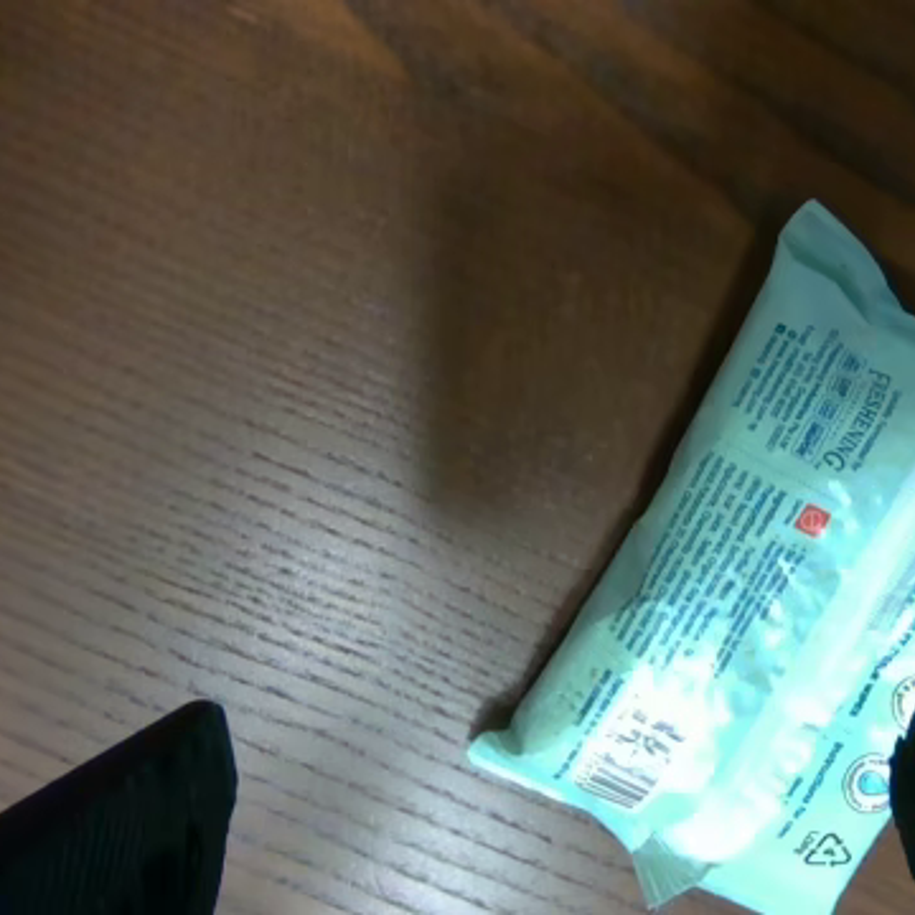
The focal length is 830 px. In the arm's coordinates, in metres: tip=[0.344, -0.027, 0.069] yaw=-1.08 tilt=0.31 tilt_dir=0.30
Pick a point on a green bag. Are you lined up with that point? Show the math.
Green bag: at (888, 499)
Spot straight below the gripper: (531, 560)
Error right in the image ~ 0.064 m
Error up in the image ~ 0.019 m
Image right, in the arm's axes = (cos(yaw), sin(yaw)) = (cos(-1.08), sin(-1.08)) = (0.471, -0.882)
Image up, in the arm's axes = (-sin(yaw), cos(yaw)) = (0.882, 0.471)
Move = error right * image right + error up * image up = 0.064 * (0.471, -0.882) + 0.019 * (0.882, 0.471) = (0.047, -0.047) m
Goal = tip + move = (0.344, -0.027) + (0.047, -0.047) = (0.391, -0.074) m
Distance to move = sqrt(0.047**2 + (-0.047)**2) = 0.066 m
Lined up (within 0.02 m)? 0.066 >= 0.02, so no
